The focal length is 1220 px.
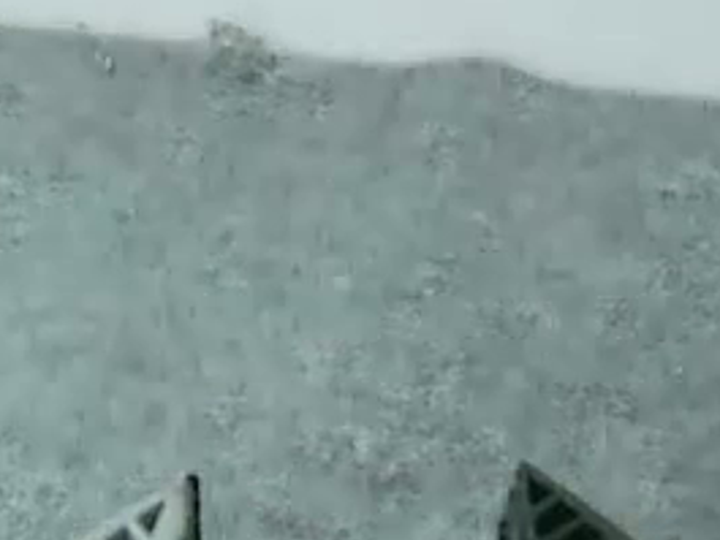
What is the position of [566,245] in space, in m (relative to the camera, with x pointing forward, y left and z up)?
(0.384, -0.065, 0.008)

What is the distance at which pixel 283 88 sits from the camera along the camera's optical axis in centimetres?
47.2

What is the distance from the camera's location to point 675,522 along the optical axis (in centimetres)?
29.1

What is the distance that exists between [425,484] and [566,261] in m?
0.106

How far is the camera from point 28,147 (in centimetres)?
43.9

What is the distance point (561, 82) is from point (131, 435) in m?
0.237

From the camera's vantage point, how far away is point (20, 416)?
0.324 metres

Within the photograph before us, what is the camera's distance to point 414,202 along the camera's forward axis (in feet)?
1.324

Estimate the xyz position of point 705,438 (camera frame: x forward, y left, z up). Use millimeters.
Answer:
(313, -88, -43)

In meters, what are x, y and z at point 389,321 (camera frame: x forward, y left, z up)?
(0.353, -0.009, -0.015)

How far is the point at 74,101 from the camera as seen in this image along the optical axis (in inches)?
18.35

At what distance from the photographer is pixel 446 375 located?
33.5 centimetres

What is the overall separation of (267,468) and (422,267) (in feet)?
0.310

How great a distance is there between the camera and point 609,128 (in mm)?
444

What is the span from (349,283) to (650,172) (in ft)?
0.395

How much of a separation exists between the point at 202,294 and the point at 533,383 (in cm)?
10.4

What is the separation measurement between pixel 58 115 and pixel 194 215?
0.297ft

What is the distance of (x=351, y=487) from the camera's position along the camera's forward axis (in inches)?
11.84
